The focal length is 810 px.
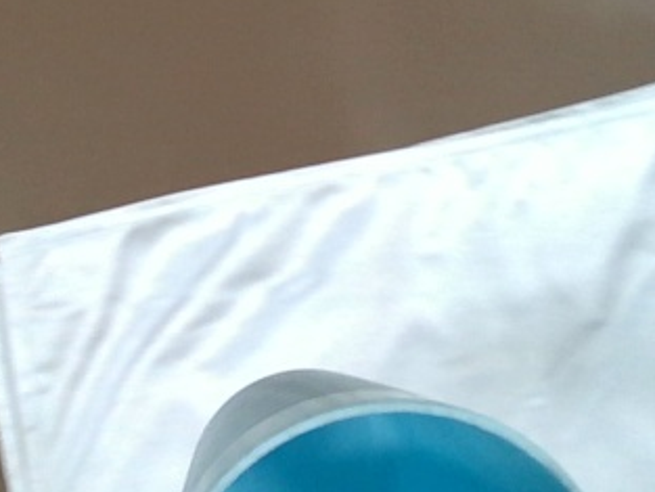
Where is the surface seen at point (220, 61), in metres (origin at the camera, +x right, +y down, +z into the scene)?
(-0.060, -0.102, 0.449)

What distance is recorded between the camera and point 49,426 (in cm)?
41.8

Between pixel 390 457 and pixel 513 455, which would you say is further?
pixel 390 457

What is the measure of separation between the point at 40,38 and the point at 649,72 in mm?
345

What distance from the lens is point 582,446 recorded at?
46.6 centimetres

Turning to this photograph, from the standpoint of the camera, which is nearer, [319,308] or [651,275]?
[319,308]

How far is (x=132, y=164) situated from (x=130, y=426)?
0.142m

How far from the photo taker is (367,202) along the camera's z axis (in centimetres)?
45.5

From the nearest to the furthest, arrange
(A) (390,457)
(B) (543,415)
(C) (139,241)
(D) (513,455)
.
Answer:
1. (D) (513,455)
2. (A) (390,457)
3. (C) (139,241)
4. (B) (543,415)

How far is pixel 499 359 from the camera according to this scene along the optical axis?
0.462 m

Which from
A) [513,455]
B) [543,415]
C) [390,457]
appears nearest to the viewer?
[513,455]

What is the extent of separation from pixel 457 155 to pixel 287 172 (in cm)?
9.6

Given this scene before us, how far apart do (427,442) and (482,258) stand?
0.275 m

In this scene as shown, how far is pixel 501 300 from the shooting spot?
464 millimetres

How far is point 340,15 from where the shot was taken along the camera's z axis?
0.462 m

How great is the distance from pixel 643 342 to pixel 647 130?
0.120m

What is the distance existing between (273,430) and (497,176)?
344 millimetres

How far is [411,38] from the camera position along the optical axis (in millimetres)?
468

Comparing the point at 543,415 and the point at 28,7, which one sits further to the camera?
the point at 543,415

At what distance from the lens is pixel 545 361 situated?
466mm

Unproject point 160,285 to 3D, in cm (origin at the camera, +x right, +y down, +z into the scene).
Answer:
(-9.1, 2.2, 43.2)

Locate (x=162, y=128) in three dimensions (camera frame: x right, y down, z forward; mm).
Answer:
(-91, -64, 441)

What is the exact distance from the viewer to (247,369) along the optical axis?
438mm
